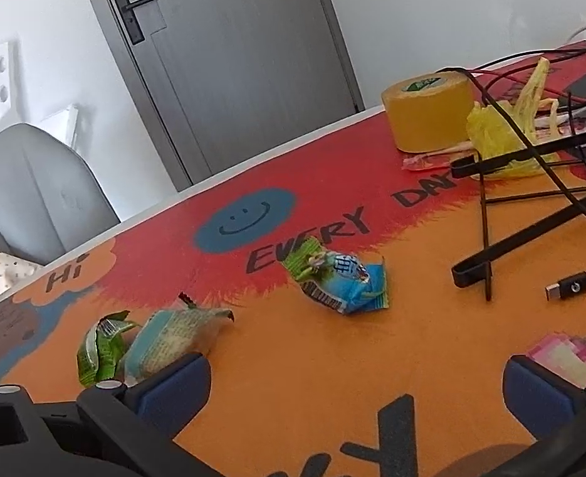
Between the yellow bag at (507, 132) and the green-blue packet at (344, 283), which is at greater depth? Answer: the yellow bag
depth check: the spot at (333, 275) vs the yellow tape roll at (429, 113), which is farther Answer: the yellow tape roll at (429, 113)
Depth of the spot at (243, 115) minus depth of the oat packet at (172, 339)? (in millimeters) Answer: 1584 millimetres
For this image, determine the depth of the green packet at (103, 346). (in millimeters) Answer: 270 millimetres
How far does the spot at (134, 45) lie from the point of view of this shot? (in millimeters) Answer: 1612 millimetres
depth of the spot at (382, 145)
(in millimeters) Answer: 419 millimetres
